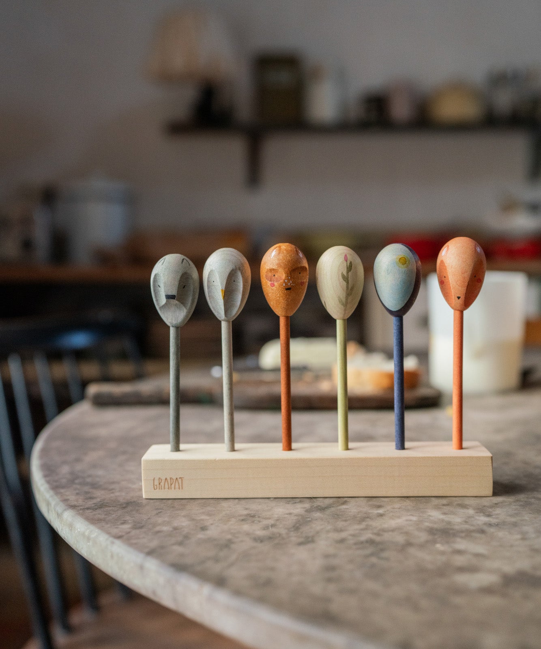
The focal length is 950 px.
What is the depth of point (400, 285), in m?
0.729
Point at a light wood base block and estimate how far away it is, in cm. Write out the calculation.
Pixel: (320, 472)
Edges: (144, 472), (492, 469)
Apparent size = √((492 - 144)² + (472 - 469)²) = 348 px
True size ≈ 27.2 cm
Distance from the camera = focal length · true size / apparent size = 950 · 27.2 / 348 = 74.3 cm
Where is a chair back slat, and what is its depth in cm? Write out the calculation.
Pixel: (37, 515)
Edges: (12, 353), (65, 630)
Apparent size = √((65 - 12)² + (630 - 353)²) = 282 px
True size ≈ 36.2 cm
Distance from the camera = focal length · true size / apparent size = 950 · 36.2 / 282 = 122.0 cm
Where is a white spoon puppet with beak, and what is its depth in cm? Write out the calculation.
Pixel: (226, 308)
Edges: (226, 248), (228, 450)
Apparent size = √((228 - 226)² + (450 - 248)²) = 202 px
True size ≈ 15.7 cm
Distance from the camera = focal length · true size / apparent size = 950 · 15.7 / 202 = 73.8 cm
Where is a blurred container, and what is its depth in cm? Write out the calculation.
Pixel: (480, 336)
Edges: (450, 391), (507, 273)
Apparent size = √((507 - 450)² + (391 - 273)²) = 131 px
True size ≈ 14.7 cm
Distance from the camera = focal length · true size / apparent size = 950 · 14.7 / 131 = 106.6 cm
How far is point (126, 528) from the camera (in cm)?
69.7
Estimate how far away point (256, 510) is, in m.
0.723
